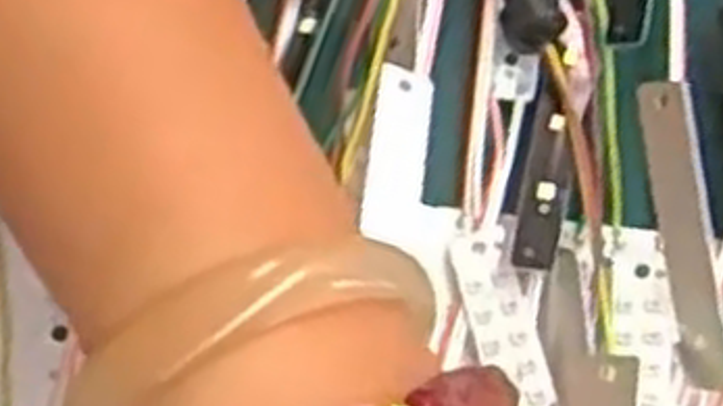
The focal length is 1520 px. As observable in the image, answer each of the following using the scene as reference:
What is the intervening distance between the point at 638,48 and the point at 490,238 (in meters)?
0.052

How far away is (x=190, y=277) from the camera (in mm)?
219

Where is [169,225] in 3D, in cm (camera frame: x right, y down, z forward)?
(-2.8, 0.3, 22.2)

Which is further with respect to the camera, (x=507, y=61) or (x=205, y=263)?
(x=507, y=61)

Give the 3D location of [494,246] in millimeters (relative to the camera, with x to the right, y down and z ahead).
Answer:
(27, 9, 304)

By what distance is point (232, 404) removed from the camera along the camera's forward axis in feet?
0.704

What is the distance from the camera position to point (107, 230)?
226 mm

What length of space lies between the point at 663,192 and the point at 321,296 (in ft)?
0.306

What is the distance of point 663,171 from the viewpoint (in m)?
0.286

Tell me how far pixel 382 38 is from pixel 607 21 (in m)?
0.048

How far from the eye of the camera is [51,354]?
1.020 ft

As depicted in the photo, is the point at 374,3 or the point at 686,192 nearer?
the point at 686,192

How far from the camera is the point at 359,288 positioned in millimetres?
225

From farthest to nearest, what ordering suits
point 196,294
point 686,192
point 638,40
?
point 638,40 > point 686,192 > point 196,294

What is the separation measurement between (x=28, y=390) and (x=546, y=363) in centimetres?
10.3

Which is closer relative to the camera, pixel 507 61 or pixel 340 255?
pixel 340 255

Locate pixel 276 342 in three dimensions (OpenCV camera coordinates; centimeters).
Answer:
(-1.2, 1.9, 21.4)

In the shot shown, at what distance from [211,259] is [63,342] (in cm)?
10.2

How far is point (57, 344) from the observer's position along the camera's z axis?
1.021 feet

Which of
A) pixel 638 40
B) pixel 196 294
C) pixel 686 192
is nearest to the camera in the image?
pixel 196 294

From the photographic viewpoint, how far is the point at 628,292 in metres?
0.299

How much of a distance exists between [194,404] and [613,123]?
13.1cm

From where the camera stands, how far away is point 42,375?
30.9 cm
